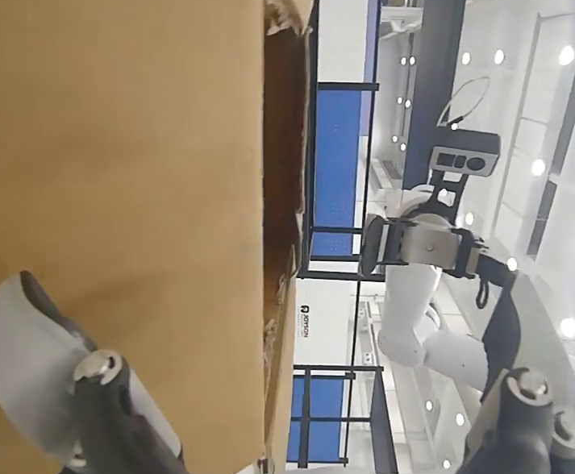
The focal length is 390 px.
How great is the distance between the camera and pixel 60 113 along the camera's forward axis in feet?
0.414

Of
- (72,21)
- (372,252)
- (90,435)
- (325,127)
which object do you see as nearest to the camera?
(90,435)

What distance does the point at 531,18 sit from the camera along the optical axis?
18.328ft

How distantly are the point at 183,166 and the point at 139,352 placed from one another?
0.074 m

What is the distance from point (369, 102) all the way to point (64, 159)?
3.147 meters

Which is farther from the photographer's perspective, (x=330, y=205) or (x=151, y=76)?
(x=330, y=205)

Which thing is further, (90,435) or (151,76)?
(151,76)

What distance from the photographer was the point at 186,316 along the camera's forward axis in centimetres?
15.6

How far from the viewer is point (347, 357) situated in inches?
151.05

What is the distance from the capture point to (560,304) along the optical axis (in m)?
5.208

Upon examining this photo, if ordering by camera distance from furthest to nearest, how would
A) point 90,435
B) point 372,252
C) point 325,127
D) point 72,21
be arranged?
point 325,127, point 372,252, point 72,21, point 90,435

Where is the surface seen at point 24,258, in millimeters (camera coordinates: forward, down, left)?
(133, 7, 88)

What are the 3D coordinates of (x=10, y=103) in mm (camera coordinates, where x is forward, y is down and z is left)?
(122, -40, 84)

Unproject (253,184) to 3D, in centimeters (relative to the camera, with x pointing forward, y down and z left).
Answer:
(15.1, -2.0, 1.3)

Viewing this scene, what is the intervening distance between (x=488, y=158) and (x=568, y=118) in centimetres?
638.5

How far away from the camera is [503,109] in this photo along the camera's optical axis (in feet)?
19.789

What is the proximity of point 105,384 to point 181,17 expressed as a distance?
111mm

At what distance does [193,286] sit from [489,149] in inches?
12.85

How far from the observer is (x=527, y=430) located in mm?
65

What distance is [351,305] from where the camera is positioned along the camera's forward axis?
11.881 feet

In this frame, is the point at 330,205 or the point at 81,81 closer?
the point at 81,81

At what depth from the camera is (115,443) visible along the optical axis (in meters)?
0.072

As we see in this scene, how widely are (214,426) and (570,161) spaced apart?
6556 mm
